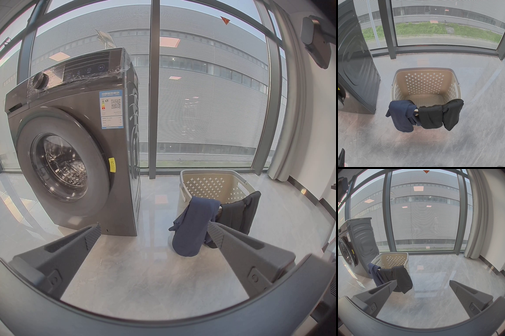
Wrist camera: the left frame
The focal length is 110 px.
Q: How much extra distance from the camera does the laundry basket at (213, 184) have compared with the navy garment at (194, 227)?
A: about 280 millimetres
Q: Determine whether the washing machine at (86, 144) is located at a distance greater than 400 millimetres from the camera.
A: no
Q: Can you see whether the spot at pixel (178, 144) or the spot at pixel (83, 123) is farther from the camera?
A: the spot at pixel (178, 144)
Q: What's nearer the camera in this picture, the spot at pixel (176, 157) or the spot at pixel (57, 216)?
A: the spot at pixel (57, 216)
